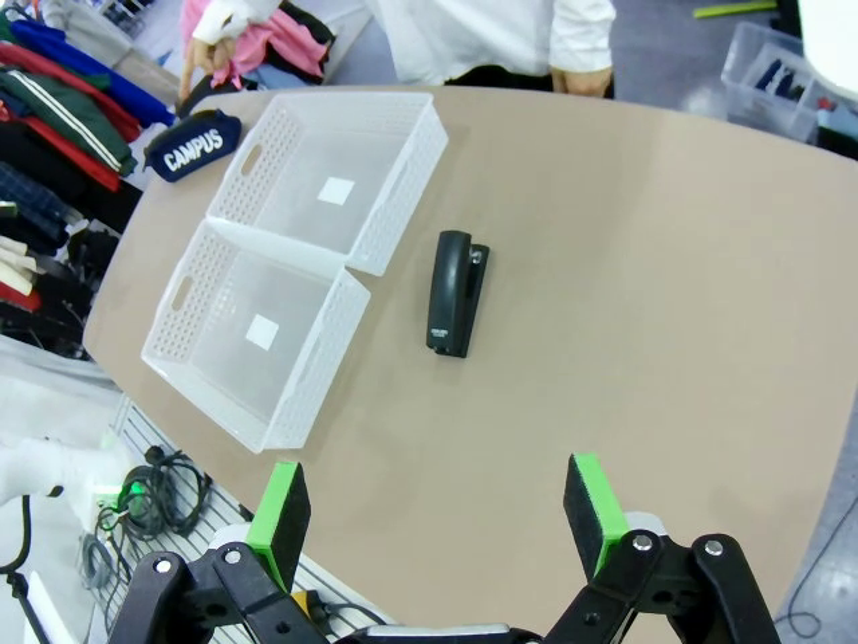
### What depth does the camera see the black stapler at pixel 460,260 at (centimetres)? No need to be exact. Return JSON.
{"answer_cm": 45}

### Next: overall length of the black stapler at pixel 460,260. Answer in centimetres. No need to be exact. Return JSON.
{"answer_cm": 12}

